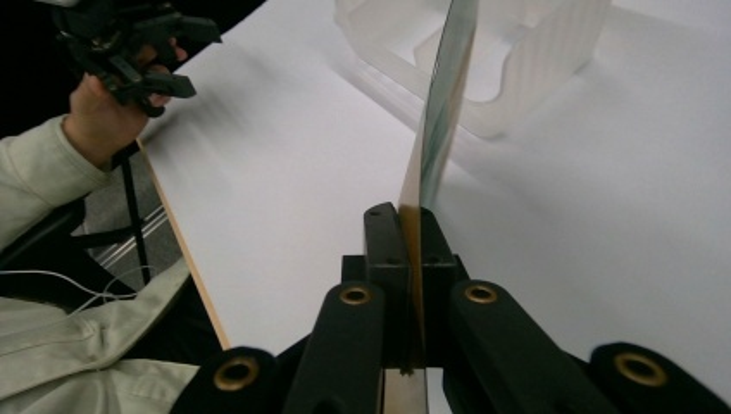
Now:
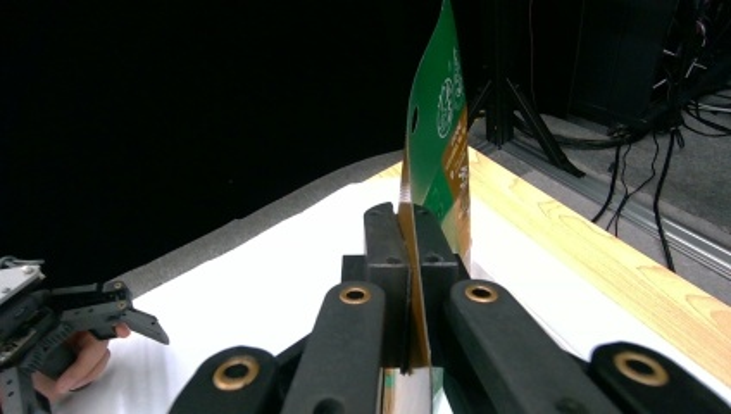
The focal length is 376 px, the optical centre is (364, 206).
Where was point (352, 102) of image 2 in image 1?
out of view
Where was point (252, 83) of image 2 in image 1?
out of view
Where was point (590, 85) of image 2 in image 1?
out of view
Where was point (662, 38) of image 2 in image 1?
out of view
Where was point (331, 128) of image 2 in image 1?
out of view
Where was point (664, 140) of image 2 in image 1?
out of view
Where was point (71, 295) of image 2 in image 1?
[133, 12]
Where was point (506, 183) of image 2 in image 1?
out of view
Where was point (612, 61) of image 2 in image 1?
out of view
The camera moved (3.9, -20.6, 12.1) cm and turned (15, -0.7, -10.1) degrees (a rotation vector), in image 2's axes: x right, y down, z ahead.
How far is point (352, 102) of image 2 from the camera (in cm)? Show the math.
In image 1: out of view, so can't triangulate
Depth by eye: about 123.0 cm
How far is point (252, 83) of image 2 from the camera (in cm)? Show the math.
In image 1: out of view, so can't triangulate
Depth by eye: about 104.1 cm
